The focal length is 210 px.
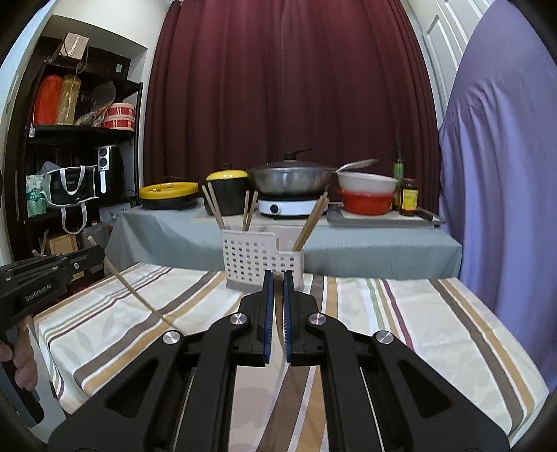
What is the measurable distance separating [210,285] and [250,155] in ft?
2.703

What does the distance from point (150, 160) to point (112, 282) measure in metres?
0.970

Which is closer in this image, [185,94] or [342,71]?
[342,71]

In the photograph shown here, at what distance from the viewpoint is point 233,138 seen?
1118mm

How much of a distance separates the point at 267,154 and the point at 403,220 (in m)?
0.791

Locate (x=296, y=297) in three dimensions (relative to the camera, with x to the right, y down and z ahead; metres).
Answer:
(0.008, 0.034, 0.097)

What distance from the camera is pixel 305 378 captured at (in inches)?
9.00

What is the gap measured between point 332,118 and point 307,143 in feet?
0.621

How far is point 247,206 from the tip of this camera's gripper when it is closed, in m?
0.302

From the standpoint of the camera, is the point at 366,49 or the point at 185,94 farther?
the point at 185,94

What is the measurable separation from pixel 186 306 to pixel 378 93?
120.1 centimetres

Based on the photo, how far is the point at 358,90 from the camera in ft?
2.909

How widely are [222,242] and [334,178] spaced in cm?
48.1

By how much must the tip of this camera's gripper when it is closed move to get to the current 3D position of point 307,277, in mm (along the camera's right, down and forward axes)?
(75, 101, 417)

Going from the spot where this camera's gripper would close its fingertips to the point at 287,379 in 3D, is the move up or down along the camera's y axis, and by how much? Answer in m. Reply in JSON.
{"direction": "down", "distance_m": 0.168}

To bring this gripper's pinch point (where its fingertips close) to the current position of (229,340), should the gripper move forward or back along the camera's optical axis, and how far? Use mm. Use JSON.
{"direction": "back", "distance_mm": 64}

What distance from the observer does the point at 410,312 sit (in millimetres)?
341

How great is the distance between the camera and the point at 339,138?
3.298 feet

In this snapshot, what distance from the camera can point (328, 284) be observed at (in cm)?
49.4

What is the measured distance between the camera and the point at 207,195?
439 millimetres

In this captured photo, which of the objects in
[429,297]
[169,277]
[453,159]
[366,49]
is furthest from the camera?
[366,49]

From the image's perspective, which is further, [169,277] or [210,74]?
[210,74]

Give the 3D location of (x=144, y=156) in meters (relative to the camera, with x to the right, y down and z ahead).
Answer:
(-0.863, -0.440, 1.132)

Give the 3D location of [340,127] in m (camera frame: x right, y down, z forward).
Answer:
(0.315, -0.497, 0.979)

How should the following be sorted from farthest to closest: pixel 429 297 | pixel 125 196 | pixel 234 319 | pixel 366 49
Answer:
pixel 125 196 > pixel 366 49 > pixel 429 297 > pixel 234 319

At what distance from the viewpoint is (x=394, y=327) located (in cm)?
30.8

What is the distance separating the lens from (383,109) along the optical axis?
34.94 inches
